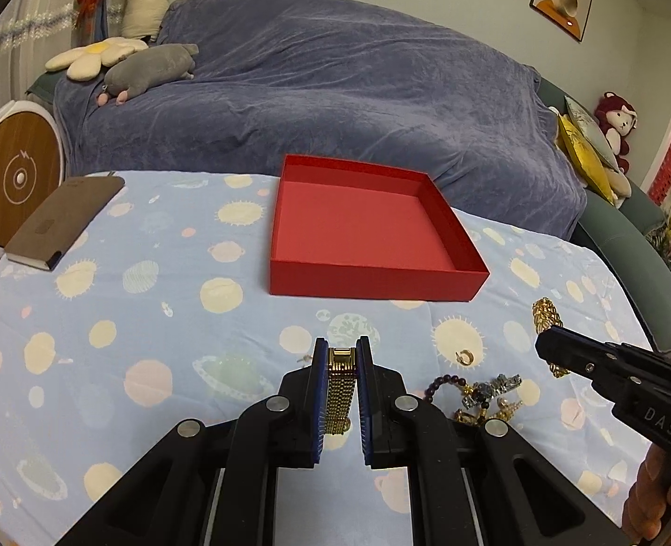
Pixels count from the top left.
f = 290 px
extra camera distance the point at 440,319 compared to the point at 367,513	5.8 in.
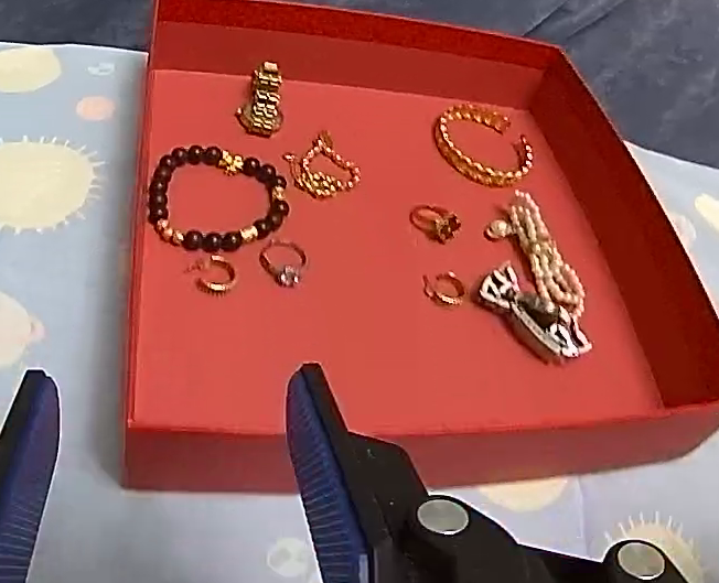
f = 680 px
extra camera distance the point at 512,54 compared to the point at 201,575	7.3 in.
